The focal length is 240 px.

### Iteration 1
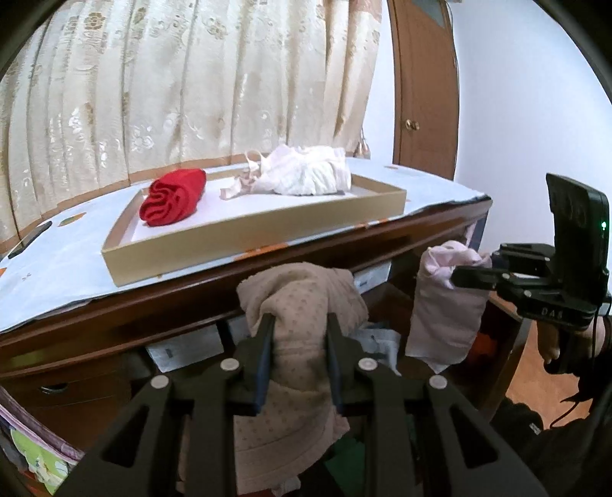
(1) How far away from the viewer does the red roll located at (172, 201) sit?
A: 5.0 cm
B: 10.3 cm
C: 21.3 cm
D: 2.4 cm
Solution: C
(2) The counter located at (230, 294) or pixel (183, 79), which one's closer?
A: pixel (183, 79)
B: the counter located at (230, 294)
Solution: B
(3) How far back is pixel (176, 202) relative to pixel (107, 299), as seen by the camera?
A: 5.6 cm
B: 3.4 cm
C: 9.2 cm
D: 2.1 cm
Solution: C
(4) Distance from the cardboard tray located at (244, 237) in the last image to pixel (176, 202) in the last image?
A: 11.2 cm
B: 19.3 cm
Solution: A

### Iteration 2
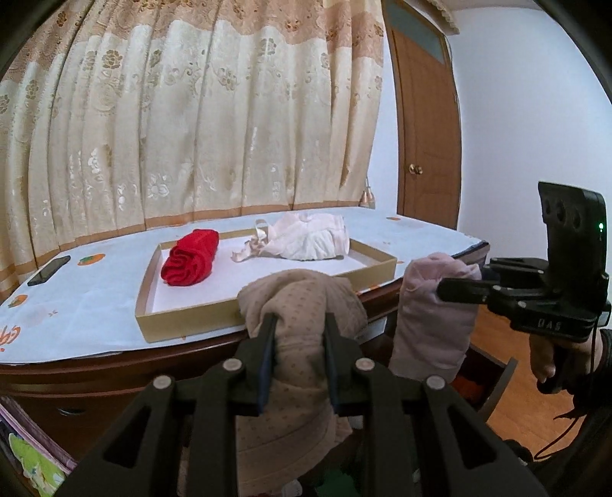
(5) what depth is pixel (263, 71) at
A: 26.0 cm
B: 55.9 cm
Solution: B
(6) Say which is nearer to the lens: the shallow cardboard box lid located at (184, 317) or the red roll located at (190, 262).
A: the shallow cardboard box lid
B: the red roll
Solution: A
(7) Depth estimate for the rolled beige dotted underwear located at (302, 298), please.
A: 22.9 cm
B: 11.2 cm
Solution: B

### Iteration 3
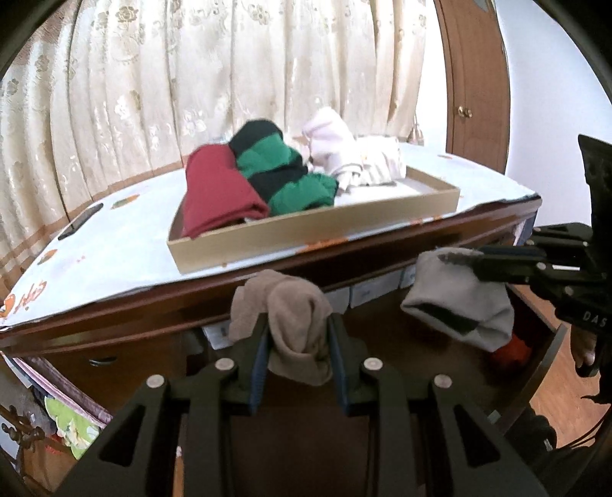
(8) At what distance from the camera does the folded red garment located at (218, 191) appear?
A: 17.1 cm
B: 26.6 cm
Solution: A
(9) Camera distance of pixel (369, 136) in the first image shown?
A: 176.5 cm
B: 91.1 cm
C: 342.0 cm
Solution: B
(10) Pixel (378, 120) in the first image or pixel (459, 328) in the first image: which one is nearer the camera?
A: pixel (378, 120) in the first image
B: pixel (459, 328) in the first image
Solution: B
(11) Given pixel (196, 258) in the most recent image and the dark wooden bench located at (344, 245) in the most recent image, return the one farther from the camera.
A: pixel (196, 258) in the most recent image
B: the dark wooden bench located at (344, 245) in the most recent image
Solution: B
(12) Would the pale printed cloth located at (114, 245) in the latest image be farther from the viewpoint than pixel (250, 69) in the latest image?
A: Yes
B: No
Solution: B
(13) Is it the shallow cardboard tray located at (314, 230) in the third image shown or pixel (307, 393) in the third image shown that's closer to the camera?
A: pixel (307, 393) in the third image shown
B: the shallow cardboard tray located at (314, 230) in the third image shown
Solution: B
